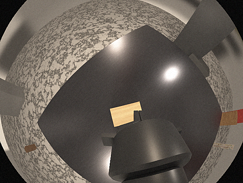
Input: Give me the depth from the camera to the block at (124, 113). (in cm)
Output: around 17.4 centimeters
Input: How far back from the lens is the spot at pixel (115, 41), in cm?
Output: around 29.4 centimeters
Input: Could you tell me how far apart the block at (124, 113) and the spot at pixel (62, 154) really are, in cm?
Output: around 27.4 centimeters
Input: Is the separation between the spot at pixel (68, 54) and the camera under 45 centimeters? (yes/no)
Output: no
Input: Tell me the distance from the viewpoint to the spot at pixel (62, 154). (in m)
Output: around 0.174 meters
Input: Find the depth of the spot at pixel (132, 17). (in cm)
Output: around 147.2 centimeters
